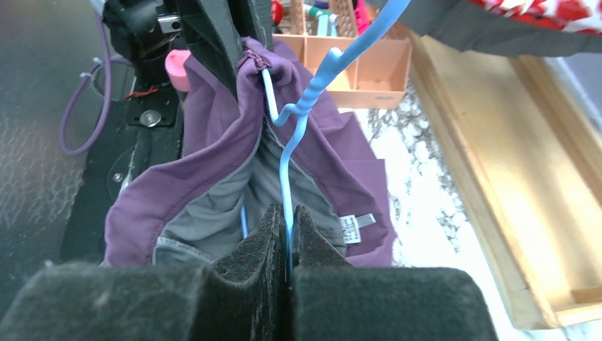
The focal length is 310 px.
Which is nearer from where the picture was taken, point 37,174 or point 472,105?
point 37,174

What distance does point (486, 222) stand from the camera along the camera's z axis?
409 mm

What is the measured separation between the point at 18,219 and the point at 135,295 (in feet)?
1.605

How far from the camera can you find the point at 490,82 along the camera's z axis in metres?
0.569

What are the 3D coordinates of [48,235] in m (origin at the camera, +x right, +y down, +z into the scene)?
(-0.315, 0.078, 0.377)

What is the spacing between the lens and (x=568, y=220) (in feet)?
1.484

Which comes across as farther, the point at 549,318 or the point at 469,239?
the point at 469,239

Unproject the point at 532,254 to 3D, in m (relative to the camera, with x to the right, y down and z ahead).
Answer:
(0.319, 0.114, 0.422)

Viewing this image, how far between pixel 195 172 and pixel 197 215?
0.030 m

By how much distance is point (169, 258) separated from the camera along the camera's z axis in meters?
0.199

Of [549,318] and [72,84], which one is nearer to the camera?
[549,318]

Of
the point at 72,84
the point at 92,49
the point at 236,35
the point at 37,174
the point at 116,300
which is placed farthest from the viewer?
the point at 92,49

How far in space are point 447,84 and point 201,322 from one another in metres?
0.617

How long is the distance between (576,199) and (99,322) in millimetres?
625

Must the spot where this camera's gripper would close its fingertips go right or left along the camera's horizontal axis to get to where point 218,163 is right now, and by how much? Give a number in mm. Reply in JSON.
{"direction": "left", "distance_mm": 46}

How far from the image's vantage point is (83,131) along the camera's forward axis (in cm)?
44.6

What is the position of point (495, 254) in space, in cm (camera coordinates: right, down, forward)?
(25.2, 10.7, 39.8)

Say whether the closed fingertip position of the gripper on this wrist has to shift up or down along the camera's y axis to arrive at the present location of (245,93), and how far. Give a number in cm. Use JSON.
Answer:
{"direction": "up", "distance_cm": 5.9}

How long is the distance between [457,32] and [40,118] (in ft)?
2.077

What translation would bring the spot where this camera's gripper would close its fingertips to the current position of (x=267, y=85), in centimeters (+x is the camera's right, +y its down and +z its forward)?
(-1.3, -6.3, 0.8)

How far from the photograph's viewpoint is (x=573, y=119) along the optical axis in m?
0.499

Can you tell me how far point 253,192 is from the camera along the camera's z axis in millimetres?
205

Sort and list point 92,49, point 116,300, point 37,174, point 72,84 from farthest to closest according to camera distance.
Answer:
point 92,49, point 72,84, point 37,174, point 116,300

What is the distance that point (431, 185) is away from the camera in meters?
0.464

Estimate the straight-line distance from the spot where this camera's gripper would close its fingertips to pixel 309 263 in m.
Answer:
0.071

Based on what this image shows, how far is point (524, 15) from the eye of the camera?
1.105ft

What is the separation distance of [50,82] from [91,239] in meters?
0.281
